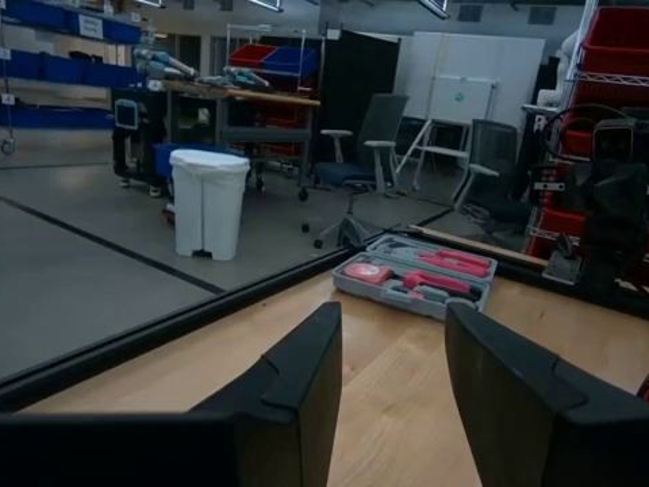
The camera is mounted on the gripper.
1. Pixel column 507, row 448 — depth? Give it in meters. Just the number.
0.071
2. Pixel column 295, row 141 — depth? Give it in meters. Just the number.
4.208
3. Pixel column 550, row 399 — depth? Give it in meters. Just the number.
0.059
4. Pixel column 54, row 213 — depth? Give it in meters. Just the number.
3.267
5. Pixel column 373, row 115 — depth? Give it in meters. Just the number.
3.296
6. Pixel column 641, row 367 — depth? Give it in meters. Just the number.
0.480
